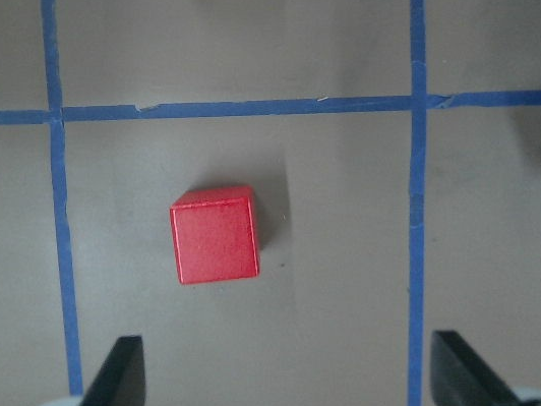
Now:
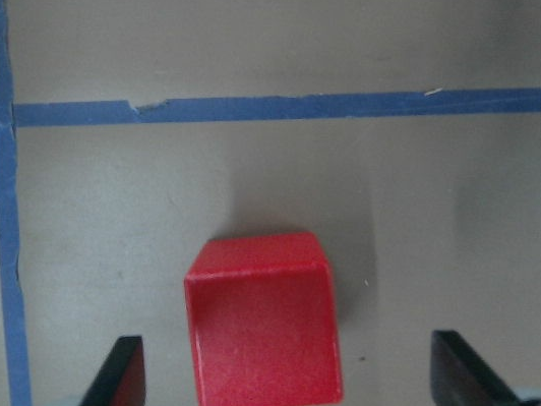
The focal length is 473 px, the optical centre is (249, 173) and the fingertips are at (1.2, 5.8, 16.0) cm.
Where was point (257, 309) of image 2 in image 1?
[210, 224]
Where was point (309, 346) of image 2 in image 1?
[240, 244]
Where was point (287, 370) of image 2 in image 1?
[227, 258]
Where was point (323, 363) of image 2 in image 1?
[248, 254]
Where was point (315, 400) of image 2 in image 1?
[244, 275]
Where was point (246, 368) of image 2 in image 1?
[205, 257]
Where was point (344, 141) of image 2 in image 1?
[269, 130]
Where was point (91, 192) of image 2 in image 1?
[112, 162]
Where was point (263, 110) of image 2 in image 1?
[219, 110]
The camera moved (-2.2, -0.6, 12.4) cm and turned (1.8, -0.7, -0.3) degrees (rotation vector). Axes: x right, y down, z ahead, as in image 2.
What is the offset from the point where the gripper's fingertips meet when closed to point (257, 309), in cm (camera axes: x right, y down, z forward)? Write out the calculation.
In image 1: (210, 224)
Lens distortion: small
With the camera's turn undone = (210, 224) rotated by (-1.8, 0.7, 0.3) degrees = (215, 239)
Disparity in y = 239 - 309 = -70 px
Pixels from centre = 239 - 173 = 66 px
Depth = (focal length * move down - pixels from centre * move ahead) / disparity = (473 * (-0.6) - 66 * 12.4) / (-70) = (-283.8 - 818.4) / (-70) = -1102.2 / (-70) = 15.7 cm
Right of the camera = (x - centre x) * depth / focal length = (257 - 249) * 15.7 / 473 = 0.3 cm
Down from the camera = (y - centre y) * depth / focal length = (309 - 173) * 15.7 / 473 = 4.5 cm
From the fingertips = (right, down, depth) - fingertips = (0.3, 4.5, 15.7) - (1.2, 5.8, 16.0) = (-0.9, -1.3, -0.3) cm
Would closing now pinch that exact spot? maybe
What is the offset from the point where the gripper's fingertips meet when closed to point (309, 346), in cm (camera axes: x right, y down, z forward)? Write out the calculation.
In image 1: (240, 244)
Lens distortion: small
With the camera's turn undone = (240, 244) rotated by (-1.8, 0.7, 0.3) degrees = (245, 259)
Disparity in y = 259 - 346 = -87 px
Pixels from centre = 259 - 173 = 86 px
Depth = (focal length * move down - pixels from centre * move ahead) / disparity = (473 * (-0.6) - 86 * 12.4) / (-87) = (-283.8 - 1066.4) / (-87) = -1350.2 / (-87) = 15.5 cm
Right of the camera = (x - centre x) * depth / focal length = (309 - 249) * 15.5 / 473 = 2.0 cm
Down from the camera = (y - centre y) * depth / focal length = (346 - 173) * 15.5 / 473 = 5.7 cm
From the fingertips = (right, down, depth) - fingertips = (2.0, 5.7, 15.5) - (1.2, 5.8, 16.0) = (0.8, -0.1, -0.5) cm
Would closing now pinch that exact spot? yes
